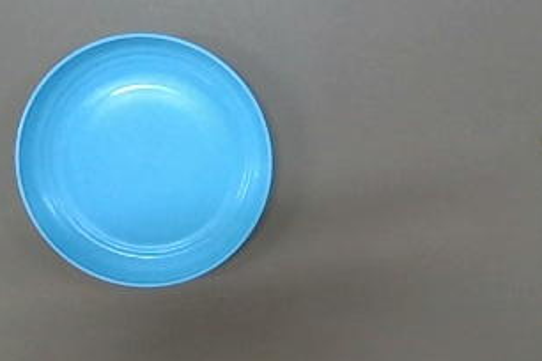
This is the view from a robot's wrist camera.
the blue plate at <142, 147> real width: 7.7 inches
